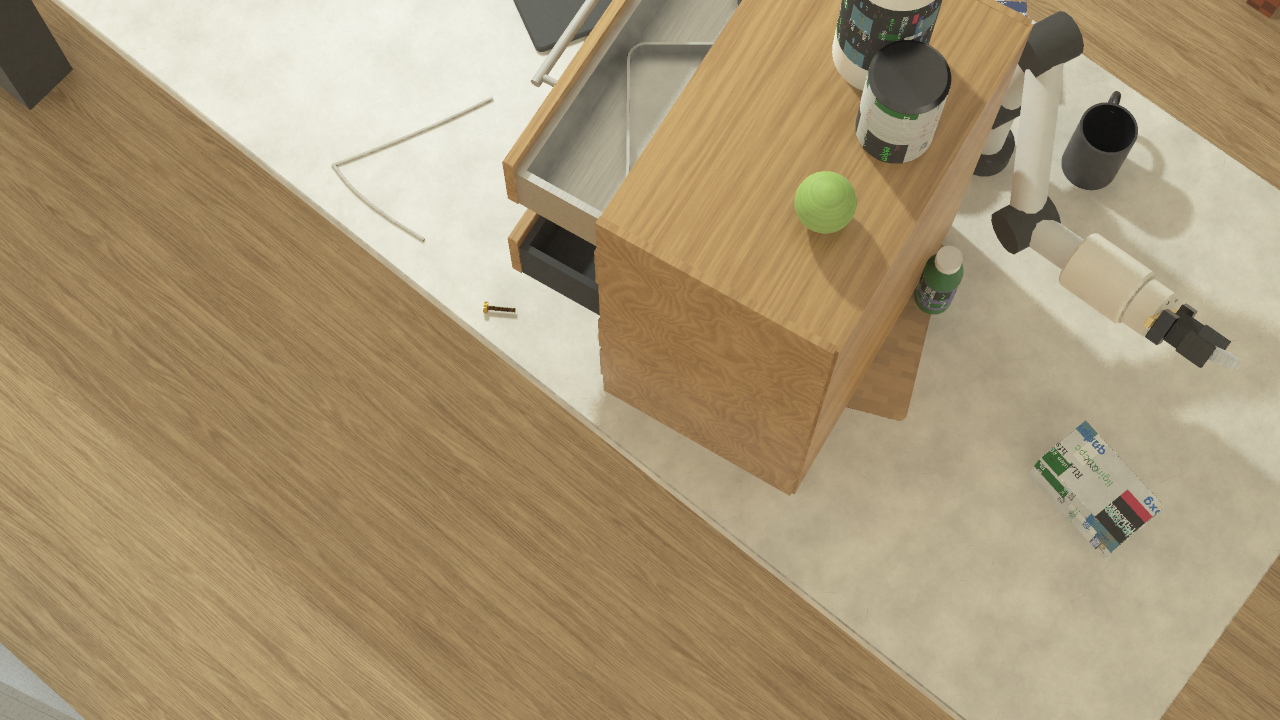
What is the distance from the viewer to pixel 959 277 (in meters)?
2.121

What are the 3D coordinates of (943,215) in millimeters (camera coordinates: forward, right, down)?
(2006, 330, -157)

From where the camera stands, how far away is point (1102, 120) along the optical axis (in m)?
2.227

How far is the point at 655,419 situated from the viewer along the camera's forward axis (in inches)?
85.15

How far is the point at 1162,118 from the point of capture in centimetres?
229.4

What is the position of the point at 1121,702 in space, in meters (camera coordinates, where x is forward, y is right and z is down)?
(2.056, 0.536, 0.381)

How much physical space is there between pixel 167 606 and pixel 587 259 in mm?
1101

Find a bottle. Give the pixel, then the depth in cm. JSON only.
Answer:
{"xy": [939, 281], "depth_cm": 211.8}

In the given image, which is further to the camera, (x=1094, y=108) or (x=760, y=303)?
(x=1094, y=108)

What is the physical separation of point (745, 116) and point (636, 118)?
144 mm

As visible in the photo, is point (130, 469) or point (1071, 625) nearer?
point (1071, 625)

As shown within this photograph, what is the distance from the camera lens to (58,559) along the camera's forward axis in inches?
109.49

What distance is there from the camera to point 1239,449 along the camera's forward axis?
7.064ft

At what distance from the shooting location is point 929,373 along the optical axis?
2183 mm

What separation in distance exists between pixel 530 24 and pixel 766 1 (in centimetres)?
59.9

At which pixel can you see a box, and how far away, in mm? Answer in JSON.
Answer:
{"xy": [1095, 489], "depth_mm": 2061}

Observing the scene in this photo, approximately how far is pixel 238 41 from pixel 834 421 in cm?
89.3

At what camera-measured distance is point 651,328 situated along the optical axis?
188.3 centimetres
